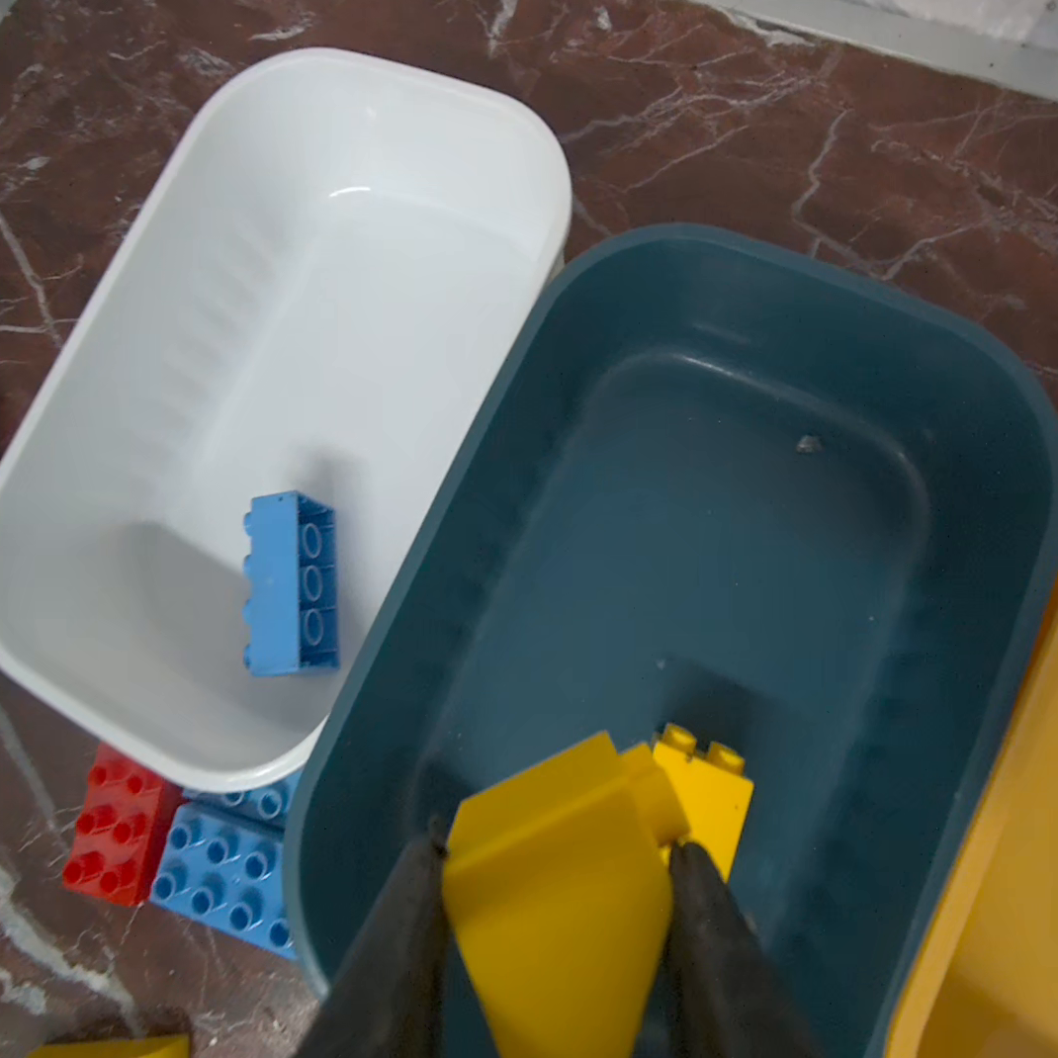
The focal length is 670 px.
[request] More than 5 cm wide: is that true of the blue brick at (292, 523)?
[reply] No.
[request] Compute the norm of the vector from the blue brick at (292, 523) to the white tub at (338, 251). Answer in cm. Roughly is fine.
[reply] Best guess: 13 cm.
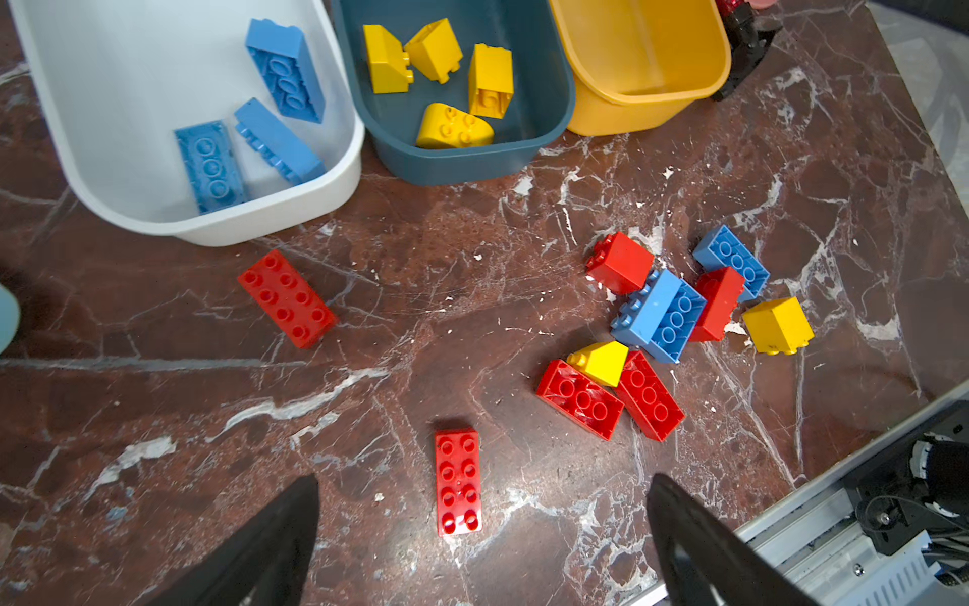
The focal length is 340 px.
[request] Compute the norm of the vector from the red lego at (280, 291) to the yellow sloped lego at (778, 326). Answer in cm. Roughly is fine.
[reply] Best guess: 42 cm.
